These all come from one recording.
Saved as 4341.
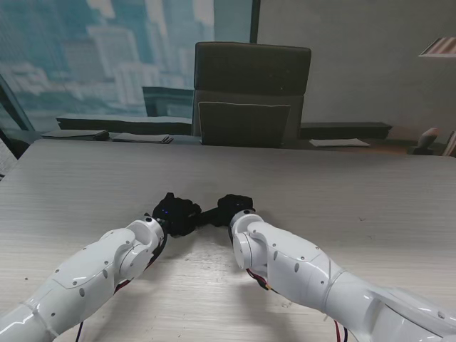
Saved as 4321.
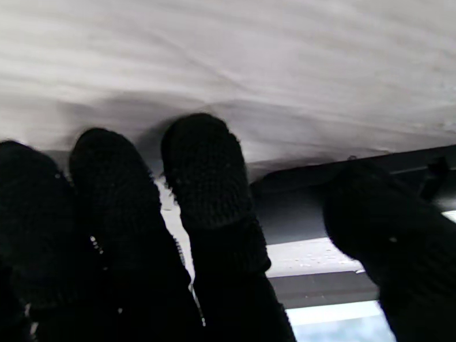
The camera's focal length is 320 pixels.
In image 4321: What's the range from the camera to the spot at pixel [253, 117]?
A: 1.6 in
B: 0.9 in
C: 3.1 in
C
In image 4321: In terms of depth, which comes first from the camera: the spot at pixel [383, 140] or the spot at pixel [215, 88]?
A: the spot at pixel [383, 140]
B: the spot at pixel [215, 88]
B
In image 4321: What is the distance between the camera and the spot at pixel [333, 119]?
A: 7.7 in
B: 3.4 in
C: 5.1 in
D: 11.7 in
B
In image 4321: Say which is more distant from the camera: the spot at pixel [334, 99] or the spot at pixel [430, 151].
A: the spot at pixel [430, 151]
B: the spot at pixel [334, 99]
A
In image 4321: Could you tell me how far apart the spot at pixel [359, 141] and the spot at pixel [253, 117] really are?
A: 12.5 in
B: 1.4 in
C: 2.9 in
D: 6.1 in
B
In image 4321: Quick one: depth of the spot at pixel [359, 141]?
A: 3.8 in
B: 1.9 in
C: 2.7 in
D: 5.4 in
A
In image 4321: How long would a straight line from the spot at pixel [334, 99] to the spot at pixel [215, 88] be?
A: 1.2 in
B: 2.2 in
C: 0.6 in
A
